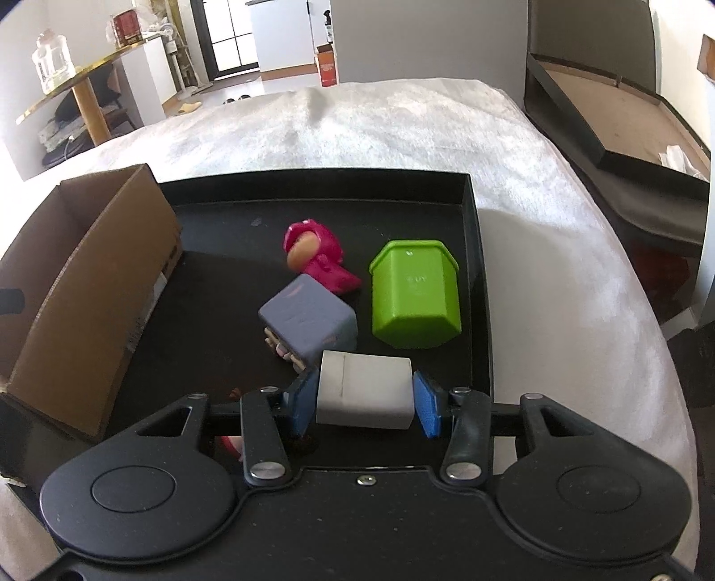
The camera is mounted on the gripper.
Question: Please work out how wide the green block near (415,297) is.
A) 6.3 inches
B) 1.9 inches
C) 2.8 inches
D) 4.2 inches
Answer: B)

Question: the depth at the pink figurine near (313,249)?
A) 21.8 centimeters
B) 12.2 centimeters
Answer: A)

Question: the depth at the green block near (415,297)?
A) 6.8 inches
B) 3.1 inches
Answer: A)

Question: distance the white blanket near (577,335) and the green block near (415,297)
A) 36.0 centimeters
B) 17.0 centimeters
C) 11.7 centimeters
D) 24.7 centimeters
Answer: C)

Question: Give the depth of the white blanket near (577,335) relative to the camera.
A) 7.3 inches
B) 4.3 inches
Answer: A)

